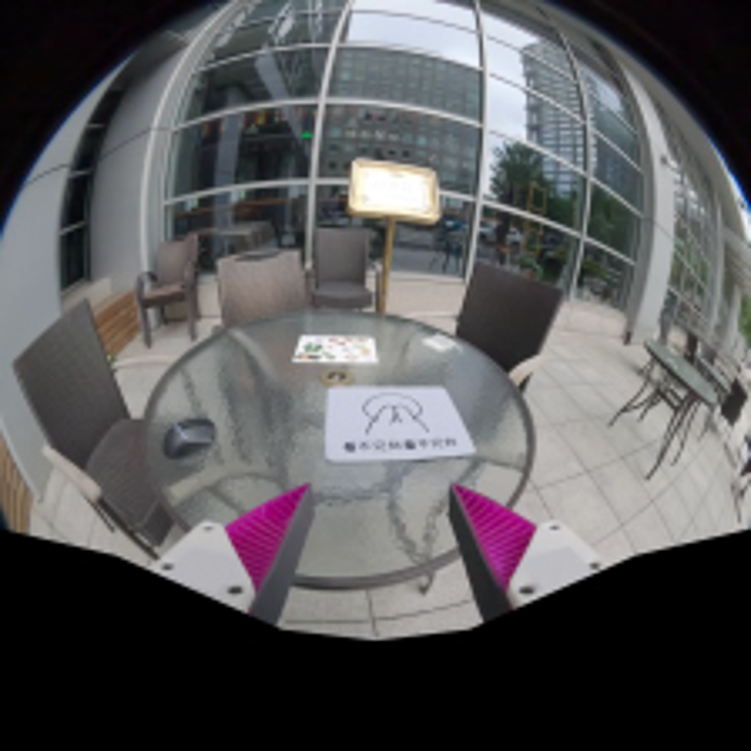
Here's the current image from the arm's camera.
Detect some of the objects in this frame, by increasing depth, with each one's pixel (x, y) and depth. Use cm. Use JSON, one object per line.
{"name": "metal patio table", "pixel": [373, 524], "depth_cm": 36.8}
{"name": "black computer mouse", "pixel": [182, 440], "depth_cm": 42.0}
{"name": "white patterned paper", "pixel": [340, 350], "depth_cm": 79.3}
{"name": "gold sign stand", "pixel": [380, 189], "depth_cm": 116.8}
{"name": "brown wicker chair", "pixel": [504, 313], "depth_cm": 134.9}
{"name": "brown wicker chair", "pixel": [253, 286], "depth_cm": 144.8}
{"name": "brown wicker chair", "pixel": [176, 279], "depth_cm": 237.0}
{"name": "green tree", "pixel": [514, 172], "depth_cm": 254.4}
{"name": "brown wicker chair", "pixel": [340, 256], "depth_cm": 259.7}

